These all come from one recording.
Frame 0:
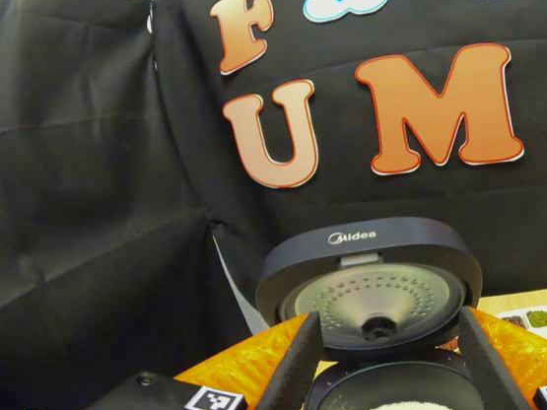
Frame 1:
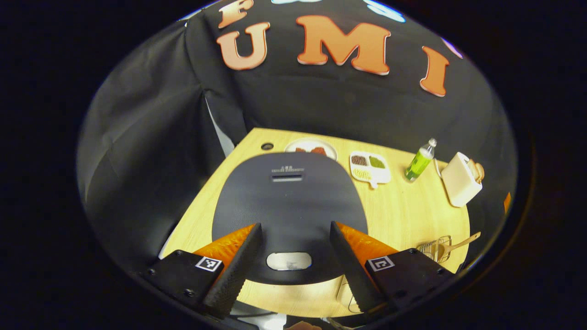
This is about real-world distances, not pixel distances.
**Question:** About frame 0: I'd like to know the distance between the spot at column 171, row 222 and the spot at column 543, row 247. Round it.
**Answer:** The spot at column 171, row 222 and the spot at column 543, row 247 are 1.11 meters apart.

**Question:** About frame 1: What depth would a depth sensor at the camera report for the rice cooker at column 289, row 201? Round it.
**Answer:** The rice cooker at column 289, row 201 lies at roughly 0.20 meters from the camera.

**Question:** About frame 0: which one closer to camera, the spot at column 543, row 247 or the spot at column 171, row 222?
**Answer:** Between the spot at column 171, row 222 and the spot at column 543, row 247, the nearer to the camera turns out to be the spot at column 543, row 247.

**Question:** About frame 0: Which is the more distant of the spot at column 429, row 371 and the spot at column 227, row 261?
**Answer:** For the spot at column 429, row 371 versus the spot at column 227, row 261, the deeper object is the spot at column 227, row 261.

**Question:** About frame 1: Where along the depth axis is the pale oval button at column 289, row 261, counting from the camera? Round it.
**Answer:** By my estimate, the pale oval button at column 289, row 261 is 0.14 meters from the camera.

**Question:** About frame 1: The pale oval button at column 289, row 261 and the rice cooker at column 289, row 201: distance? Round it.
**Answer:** The real-world distance between the pale oval button at column 289, row 261 and the rice cooker at column 289, row 201 is approximately 0.09 meters.

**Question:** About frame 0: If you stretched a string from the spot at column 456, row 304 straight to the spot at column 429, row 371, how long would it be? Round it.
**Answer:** The distance from the spot at column 456, row 304 to the spot at column 429, row 371 is 0.14 meters.

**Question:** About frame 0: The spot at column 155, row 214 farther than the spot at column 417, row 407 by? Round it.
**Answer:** The spot at column 155, row 214 is more remote from the camera than the spot at column 417, row 407 by 0.66 meters.

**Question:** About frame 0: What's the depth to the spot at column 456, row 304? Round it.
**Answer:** From where the picture was taken, the spot at column 456, row 304 is about 0.29 meters away.

